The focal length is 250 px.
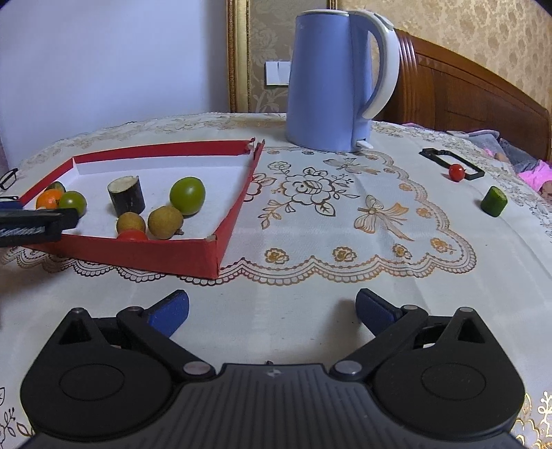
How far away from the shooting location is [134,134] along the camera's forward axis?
19.77 inches

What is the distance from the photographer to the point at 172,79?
2.646ft

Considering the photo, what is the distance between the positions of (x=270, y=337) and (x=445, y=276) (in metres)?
0.146

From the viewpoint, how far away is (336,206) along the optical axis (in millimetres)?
252

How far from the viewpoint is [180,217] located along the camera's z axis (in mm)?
210

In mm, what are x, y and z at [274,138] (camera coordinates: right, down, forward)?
(5, -159, 432)

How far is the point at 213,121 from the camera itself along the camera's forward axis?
0.553 metres

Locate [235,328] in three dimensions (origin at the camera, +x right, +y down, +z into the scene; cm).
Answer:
(-2.1, 5.8, 14.4)

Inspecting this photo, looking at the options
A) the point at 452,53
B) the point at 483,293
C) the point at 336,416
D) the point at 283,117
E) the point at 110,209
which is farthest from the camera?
the point at 452,53

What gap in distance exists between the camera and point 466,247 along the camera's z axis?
0.197 meters

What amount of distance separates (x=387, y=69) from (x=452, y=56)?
1035 mm

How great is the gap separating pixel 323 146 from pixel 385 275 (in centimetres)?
26.1

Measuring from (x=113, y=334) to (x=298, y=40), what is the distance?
426 mm

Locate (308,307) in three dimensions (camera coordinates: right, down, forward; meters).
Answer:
(0.023, 0.049, 0.157)

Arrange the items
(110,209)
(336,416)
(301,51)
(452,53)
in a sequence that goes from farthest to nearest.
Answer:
(452,53), (301,51), (110,209), (336,416)

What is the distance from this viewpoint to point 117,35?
64.1 centimetres

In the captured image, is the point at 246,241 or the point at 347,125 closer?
the point at 246,241

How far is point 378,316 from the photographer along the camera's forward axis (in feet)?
0.337

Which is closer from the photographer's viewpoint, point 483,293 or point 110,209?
point 483,293

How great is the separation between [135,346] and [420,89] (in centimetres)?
115.4

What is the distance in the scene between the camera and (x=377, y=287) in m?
0.167

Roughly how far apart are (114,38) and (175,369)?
1.134 meters

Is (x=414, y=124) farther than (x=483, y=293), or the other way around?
(x=414, y=124)
